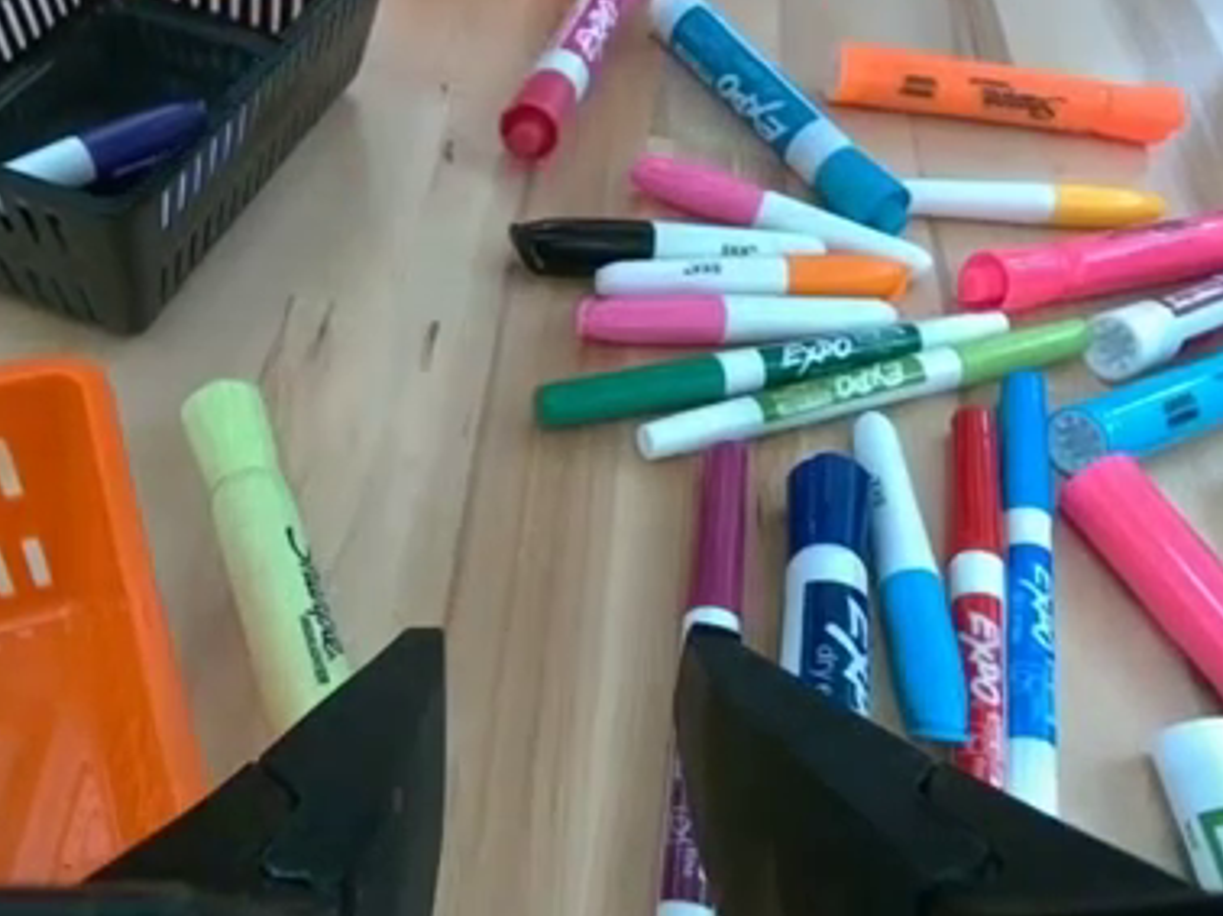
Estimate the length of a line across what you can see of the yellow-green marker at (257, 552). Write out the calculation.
Actual span ≈ 1.6 cm
Edges: (225, 563), (305, 537)
Span in the image = √((305 − 225)² + (563 − 537)²) = 84 px
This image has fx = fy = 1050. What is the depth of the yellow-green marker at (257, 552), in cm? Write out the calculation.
Distance from the camera = focal length × actual span ÷ span in the image = 1050 × 1.6 ÷ 84 = 20.0 cm
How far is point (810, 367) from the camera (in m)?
0.258
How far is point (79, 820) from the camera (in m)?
0.183
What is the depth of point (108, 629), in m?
0.178
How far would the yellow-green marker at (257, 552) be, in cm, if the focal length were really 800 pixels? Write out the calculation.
Distance from the camera = focal length × actual span ÷ span in the image = 800 × 1.6 ÷ 84 = 15.2 cm
